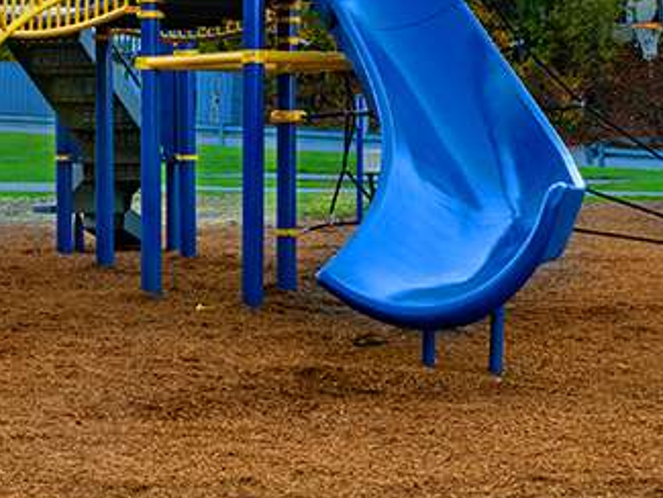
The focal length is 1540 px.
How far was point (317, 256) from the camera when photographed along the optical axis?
42.9ft

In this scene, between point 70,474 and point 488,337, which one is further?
point 488,337

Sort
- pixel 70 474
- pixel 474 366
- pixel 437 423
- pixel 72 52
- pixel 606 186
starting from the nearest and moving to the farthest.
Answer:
1. pixel 70 474
2. pixel 437 423
3. pixel 474 366
4. pixel 72 52
5. pixel 606 186

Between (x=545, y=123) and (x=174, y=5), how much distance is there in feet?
11.8

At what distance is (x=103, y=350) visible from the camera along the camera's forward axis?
27.6ft

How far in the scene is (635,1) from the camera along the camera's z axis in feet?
152

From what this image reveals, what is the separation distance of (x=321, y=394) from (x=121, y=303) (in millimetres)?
3192

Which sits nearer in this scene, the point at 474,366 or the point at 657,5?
the point at 474,366

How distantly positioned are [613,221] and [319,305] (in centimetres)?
782

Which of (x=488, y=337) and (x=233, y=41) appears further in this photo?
(x=233, y=41)

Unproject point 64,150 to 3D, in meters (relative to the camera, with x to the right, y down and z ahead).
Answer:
(-2.31, -0.85, 13.18)

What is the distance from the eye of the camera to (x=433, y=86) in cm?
879

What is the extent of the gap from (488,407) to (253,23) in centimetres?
351

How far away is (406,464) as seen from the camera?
5.89 metres

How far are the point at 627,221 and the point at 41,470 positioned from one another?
1229cm

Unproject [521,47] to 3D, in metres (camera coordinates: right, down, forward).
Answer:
(1.19, -1.27, 9.73)

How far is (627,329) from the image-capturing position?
9531mm

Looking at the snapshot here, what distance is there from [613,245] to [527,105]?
6.45 meters

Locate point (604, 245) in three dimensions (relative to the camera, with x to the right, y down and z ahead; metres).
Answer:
(2.53, -0.04, 14.52)

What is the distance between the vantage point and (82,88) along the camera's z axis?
12399 millimetres

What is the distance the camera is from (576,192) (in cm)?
725

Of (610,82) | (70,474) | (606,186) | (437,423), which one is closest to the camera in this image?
(70,474)

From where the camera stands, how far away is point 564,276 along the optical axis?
12072 mm
